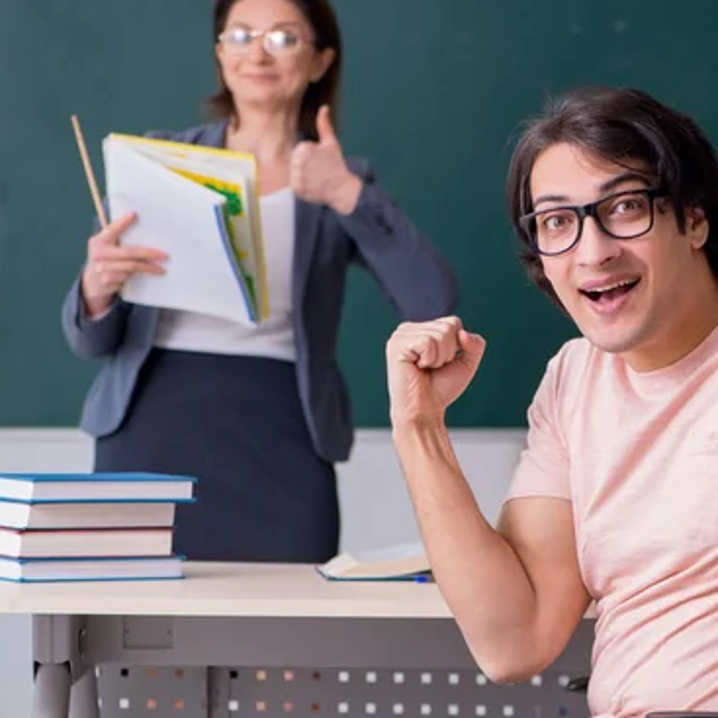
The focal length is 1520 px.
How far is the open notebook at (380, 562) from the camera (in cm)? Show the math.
Opposite edges: (317, 566), (430, 566)
Physical size ≈ 16.8 cm
Apparent size = 430 − 317 = 113 px
Depth = focal length × physical size ÷ apparent size = 1520 × 16.8 ÷ 113 = 226.0 cm
